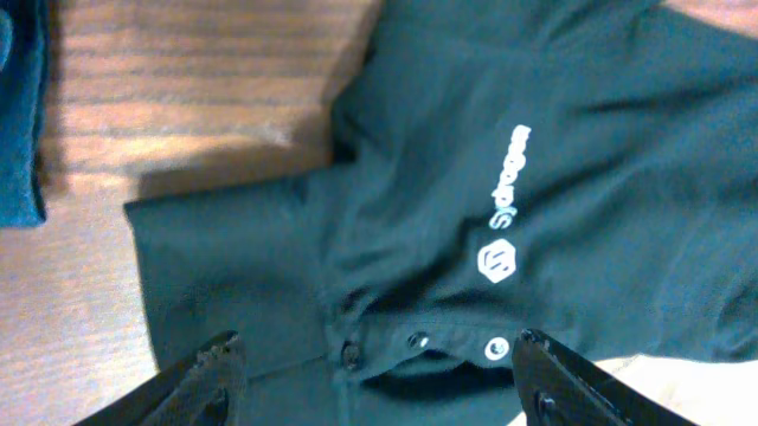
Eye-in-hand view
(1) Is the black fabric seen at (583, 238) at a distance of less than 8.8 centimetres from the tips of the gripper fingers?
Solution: no
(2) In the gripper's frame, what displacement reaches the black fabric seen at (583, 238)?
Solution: right 12.3 centimetres, down 4.4 centimetres, forward 13.3 centimetres
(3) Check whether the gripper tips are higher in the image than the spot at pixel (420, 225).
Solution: no
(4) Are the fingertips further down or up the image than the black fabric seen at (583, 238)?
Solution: down
